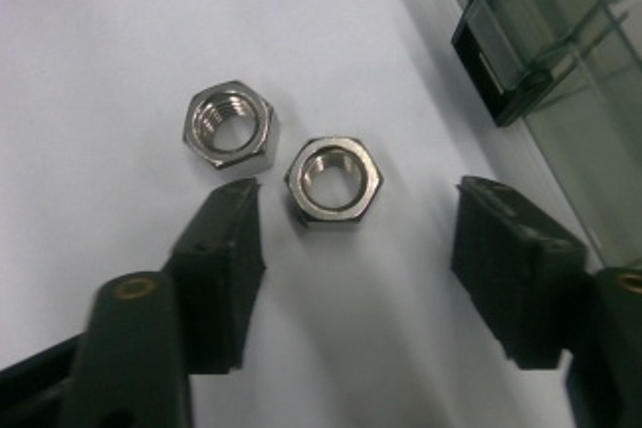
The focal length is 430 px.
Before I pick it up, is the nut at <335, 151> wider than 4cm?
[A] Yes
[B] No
B
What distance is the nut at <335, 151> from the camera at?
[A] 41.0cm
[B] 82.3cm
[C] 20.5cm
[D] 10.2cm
D
